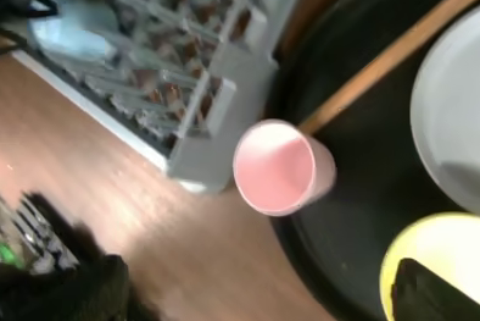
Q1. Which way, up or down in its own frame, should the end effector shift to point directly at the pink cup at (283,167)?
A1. down

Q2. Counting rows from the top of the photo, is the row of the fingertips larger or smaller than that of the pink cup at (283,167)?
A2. larger

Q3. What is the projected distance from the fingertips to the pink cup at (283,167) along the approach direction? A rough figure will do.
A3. 25 cm

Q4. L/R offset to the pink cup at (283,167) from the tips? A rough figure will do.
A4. 2 cm to the right

